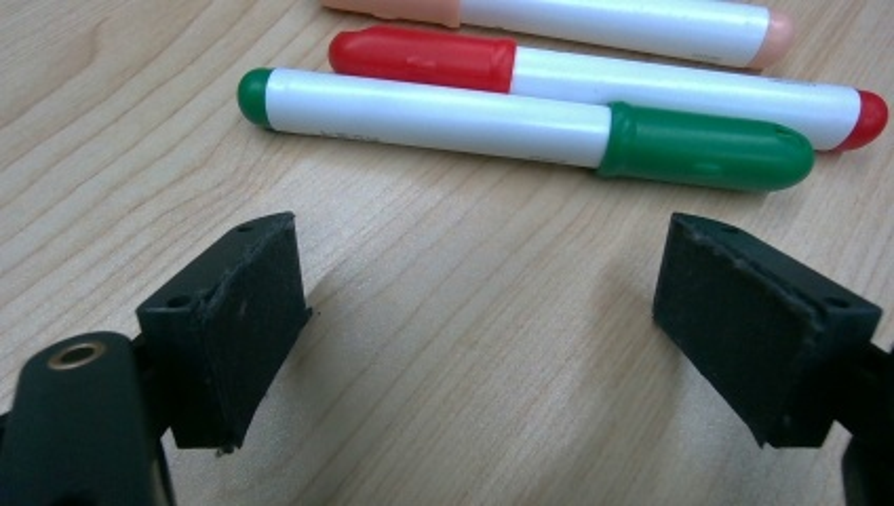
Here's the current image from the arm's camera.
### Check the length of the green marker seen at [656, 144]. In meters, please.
Looks like 0.133 m.

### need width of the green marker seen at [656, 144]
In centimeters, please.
Somewhere near 1.4 cm.

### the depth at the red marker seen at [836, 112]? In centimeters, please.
Maybe 10.6 cm.

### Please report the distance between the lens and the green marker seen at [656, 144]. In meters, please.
The depth is 0.102 m.

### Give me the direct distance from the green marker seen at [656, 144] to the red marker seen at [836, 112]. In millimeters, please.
About 45 mm.

